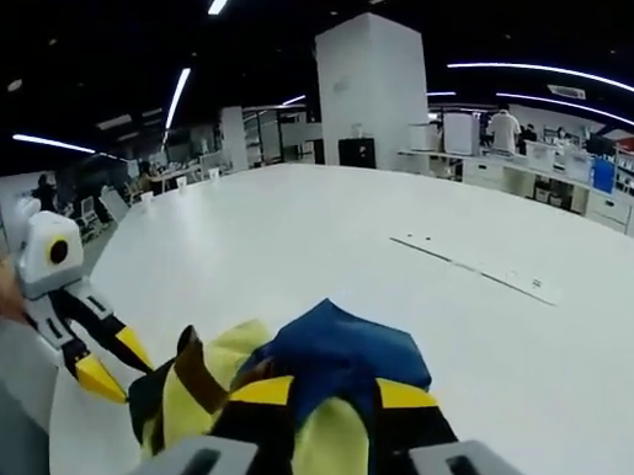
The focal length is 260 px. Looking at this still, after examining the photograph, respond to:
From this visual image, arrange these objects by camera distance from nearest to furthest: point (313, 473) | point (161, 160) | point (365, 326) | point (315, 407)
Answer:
point (313, 473)
point (315, 407)
point (365, 326)
point (161, 160)

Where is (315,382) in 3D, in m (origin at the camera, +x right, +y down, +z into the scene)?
(-0.001, 0.079, 0.126)

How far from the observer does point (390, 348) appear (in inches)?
6.00

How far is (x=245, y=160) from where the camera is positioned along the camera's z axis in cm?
593.0

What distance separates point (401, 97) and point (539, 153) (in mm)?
1812

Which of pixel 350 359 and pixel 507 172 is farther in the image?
pixel 507 172

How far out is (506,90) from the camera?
3.775 metres

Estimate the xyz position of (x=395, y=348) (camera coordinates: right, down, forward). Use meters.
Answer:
(0.052, 0.073, 0.154)

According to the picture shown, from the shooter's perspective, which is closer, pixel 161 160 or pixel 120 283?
pixel 120 283

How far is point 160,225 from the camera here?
0.715 meters

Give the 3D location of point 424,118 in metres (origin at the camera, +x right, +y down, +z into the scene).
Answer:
(1.393, -1.609, 2.981)

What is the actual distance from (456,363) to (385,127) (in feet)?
9.679

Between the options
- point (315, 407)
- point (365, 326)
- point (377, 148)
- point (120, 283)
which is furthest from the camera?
point (377, 148)

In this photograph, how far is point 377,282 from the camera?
0.311 m

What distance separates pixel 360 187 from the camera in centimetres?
81.5

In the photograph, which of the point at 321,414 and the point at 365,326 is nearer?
the point at 321,414

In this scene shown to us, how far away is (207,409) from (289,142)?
6.055 m

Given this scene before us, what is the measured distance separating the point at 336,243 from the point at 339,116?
3.082m

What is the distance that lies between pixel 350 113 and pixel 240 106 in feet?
12.667

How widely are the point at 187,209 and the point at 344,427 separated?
2.962ft

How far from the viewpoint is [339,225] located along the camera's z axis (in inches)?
20.17

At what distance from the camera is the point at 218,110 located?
5429mm

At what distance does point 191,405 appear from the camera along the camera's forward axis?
10.6cm
